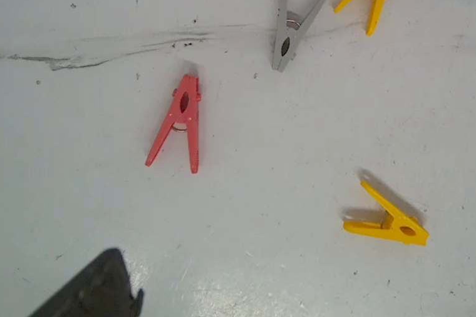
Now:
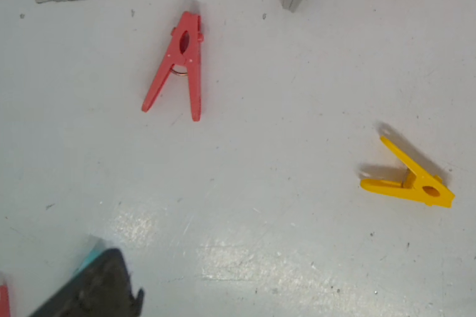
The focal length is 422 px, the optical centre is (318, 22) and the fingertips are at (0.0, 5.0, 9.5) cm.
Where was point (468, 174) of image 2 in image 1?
[441, 214]
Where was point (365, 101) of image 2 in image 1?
[346, 150]
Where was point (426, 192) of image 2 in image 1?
[403, 231]
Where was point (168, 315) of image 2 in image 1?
out of view
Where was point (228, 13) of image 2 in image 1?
[223, 74]
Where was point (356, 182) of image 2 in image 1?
[340, 225]
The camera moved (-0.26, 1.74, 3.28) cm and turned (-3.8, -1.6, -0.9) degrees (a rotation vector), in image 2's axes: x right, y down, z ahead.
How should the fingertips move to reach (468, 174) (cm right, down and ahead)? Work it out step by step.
Match in image 1: (441, 214)
Lens distortion: small
With the camera's turn undone = (441, 214) rotated by (3.8, 1.6, 0.9) degrees = (448, 185)
Parallax in x = 448 - 468 = -20 px
Pixels from centre = 448 - 318 = 130 px
Depth = (focal length * move right - pixels from centre * move ahead) / parallax = (422 * (-0.26) - 130 * 3.28) / (-20) = (-109.72 - 426.4) / (-20) = -536.12 / (-20) = 26.8 cm
Right of the camera: about 9.5 cm
Down from the camera: about 9.1 cm
Offset = (right, down, depth) - fingertips = (9.5, 9.1, 26.8) - (0.0, 5.0, 9.5) = (9.5, 4.1, 17.3) cm
If I closed now, would that point be between the fingertips? no
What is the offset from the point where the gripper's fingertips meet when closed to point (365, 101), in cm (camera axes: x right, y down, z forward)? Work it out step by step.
Match in image 1: (346, 150)
Lens distortion: small, but non-square pixels can throw off triangulation
Depth: about 25.4 cm
Right of the camera: about 2.8 cm
Down from the camera: about 4.5 cm
Offset = (right, down, depth) - fingertips = (2.8, 4.5, 25.4) - (0.0, 5.0, 9.5) = (2.8, -0.5, 15.9) cm
If I closed now, would that point be between the fingertips? no
